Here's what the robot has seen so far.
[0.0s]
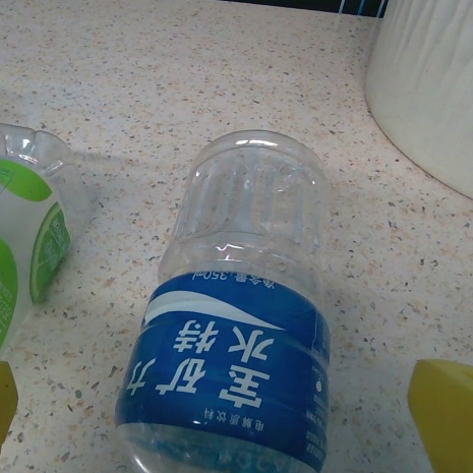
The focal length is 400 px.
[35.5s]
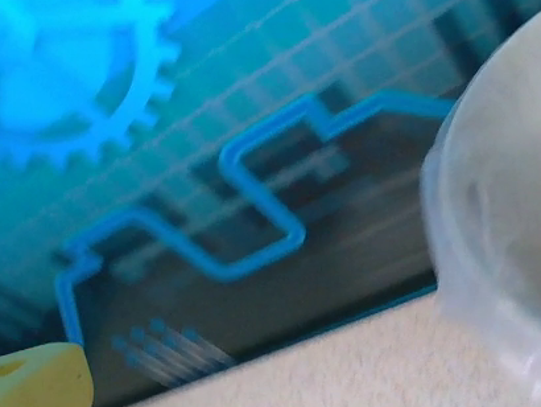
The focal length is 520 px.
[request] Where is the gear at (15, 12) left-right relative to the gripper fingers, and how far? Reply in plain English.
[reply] Probably 24.3 centimetres left.
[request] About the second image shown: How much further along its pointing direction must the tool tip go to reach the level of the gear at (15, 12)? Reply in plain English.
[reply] Roughly 33.4 centimetres.
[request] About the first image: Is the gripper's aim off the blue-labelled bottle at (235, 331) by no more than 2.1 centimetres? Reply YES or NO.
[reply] YES
